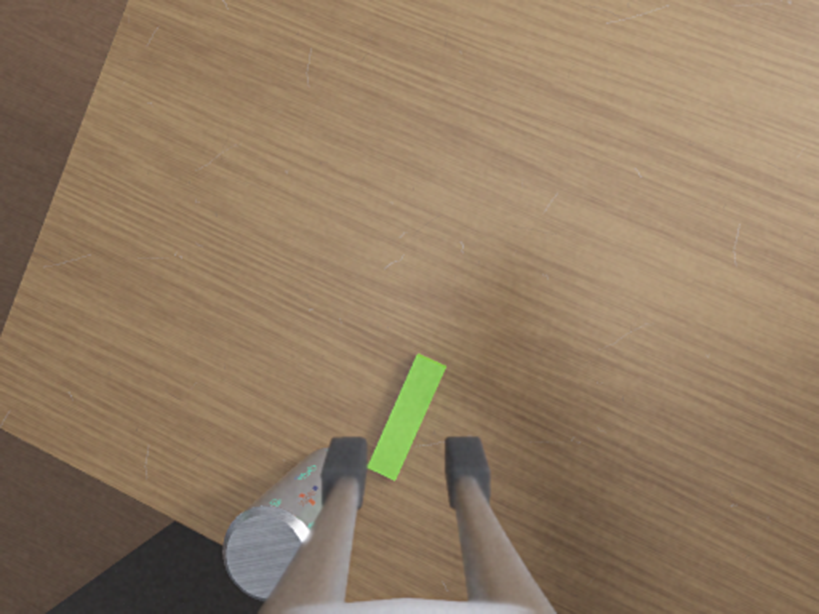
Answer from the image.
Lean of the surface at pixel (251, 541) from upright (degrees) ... 90
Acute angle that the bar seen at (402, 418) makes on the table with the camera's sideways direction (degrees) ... 66
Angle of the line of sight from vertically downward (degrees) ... 9
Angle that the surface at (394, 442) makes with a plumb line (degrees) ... 90
